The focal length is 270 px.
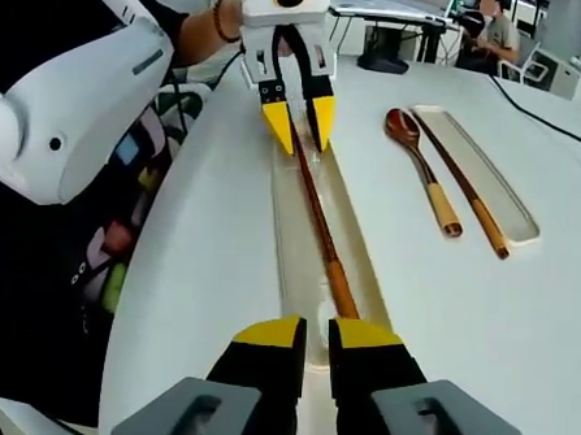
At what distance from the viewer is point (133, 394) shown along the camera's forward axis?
0.122 m

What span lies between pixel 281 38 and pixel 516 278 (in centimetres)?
30.7

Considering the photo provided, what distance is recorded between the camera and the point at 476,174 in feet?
0.789

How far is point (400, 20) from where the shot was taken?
1.388 feet

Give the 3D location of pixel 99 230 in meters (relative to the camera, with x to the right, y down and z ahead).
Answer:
(-0.147, 0.013, 0.174)

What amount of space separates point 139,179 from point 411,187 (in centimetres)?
24.8

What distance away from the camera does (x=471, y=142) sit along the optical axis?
10.97 inches

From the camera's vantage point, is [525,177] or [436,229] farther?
[525,177]

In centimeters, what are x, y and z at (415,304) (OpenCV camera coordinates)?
(7.9, 5.8, 15.8)

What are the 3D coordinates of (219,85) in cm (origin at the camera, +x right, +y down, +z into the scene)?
(-12.5, -22.0, 41.5)

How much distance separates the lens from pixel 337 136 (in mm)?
289

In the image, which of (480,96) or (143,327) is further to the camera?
(480,96)

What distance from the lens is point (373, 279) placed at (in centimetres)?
17.3

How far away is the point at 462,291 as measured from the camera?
0.160 meters

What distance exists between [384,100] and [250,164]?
23.0 centimetres

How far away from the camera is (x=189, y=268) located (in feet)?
0.606

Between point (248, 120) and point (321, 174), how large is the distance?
13.6 cm

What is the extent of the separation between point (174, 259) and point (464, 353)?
20.8 centimetres

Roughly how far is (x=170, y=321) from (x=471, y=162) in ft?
1.051

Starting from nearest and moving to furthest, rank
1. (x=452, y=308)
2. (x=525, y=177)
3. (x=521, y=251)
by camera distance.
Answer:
(x=452, y=308) → (x=521, y=251) → (x=525, y=177)

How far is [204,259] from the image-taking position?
19.0 cm

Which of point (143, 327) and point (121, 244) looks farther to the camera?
point (121, 244)

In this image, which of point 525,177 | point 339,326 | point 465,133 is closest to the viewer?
point 339,326
